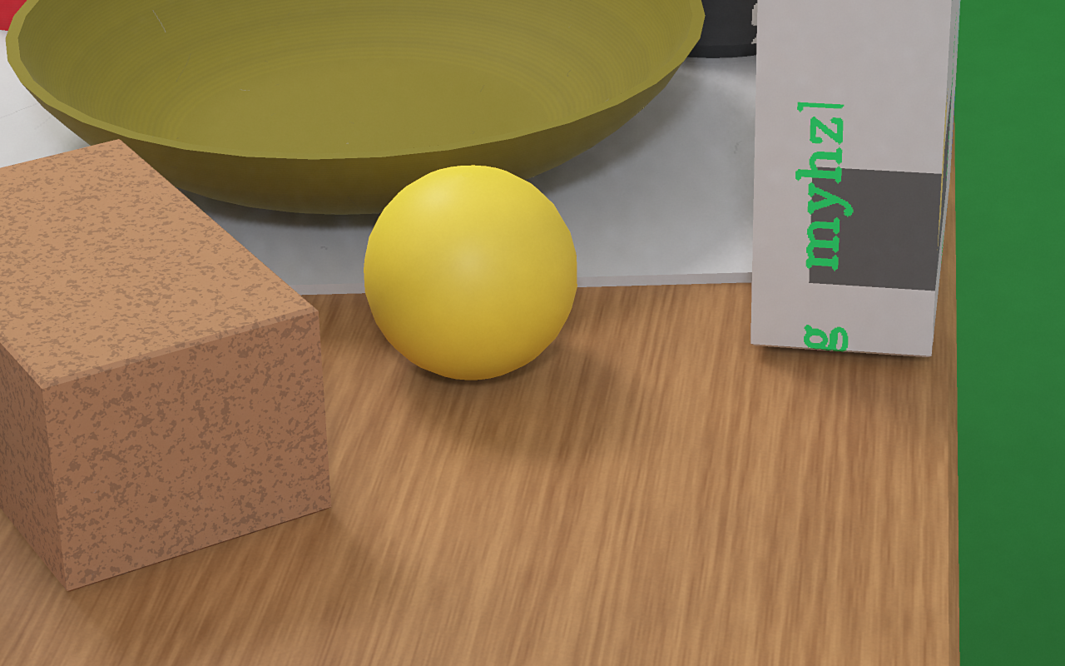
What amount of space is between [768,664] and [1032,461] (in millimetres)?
1567

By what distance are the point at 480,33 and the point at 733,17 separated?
66mm

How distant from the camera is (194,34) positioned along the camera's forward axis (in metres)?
0.690

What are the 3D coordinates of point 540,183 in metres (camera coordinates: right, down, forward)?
(0.002, -0.036, 0.635)

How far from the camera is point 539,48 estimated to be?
685mm

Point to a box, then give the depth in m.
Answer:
(146, 372), 0.477 m

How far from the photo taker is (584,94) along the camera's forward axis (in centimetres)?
66.1

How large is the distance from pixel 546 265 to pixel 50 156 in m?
0.107

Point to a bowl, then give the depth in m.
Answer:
[346,86], 0.680 m

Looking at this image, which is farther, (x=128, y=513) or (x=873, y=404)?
(x=873, y=404)

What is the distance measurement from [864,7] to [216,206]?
180 mm

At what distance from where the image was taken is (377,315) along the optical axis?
0.544 meters

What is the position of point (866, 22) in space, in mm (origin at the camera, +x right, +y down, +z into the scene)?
(66, -61, 522)

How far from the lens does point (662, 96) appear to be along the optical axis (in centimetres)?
68.1

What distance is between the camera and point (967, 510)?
1.935m

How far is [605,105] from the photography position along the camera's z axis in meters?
0.591

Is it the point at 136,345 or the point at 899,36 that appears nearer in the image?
the point at 136,345

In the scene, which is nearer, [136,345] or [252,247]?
[136,345]

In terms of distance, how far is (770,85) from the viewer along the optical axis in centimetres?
53.2
